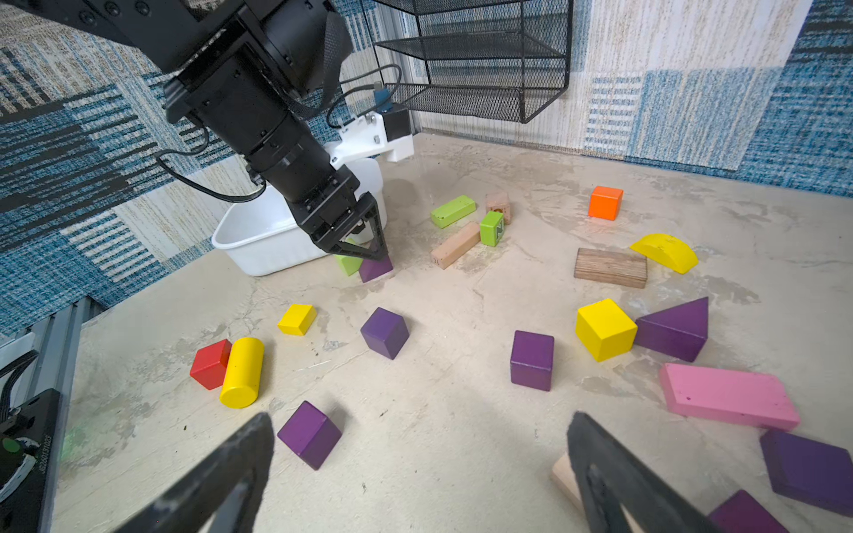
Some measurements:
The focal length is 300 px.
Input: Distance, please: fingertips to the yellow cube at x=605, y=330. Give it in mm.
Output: The fingertips are 194 millimeters from the yellow cube at x=605, y=330.
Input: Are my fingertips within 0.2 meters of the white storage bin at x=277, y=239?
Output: no
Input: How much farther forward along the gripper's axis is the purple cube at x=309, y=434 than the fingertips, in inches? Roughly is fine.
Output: About 3 inches along the axis.
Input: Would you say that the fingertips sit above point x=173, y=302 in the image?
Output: No.
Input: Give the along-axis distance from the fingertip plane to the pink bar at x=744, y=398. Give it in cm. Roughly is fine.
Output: Still 7 centimeters.
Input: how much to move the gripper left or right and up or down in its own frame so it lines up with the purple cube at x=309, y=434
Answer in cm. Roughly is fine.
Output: The sideways and vertical offset from the gripper's axis to the purple cube at x=309, y=434 is 8 centimeters to the left and 12 centimeters down.
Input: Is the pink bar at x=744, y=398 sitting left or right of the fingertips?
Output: For the pink bar at x=744, y=398, it's right.
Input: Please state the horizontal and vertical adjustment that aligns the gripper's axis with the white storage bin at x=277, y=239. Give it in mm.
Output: In the gripper frame, pointing the fingers straight at the white storage bin at x=277, y=239 calls for a shift of 192 millimeters to the left and 60 millimeters down.
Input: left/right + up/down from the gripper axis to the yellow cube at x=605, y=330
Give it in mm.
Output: In gripper coordinates, pointing the fingers straight at the yellow cube at x=605, y=330 calls for a shift of 139 millimeters to the right and 56 millimeters down.
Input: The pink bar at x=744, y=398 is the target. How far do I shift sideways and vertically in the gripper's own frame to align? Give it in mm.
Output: To line the gripper up with the pink bar at x=744, y=398 in its own frame, it should move 206 millimeters to the right and 69 millimeters down.
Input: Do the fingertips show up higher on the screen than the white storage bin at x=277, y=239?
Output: No.
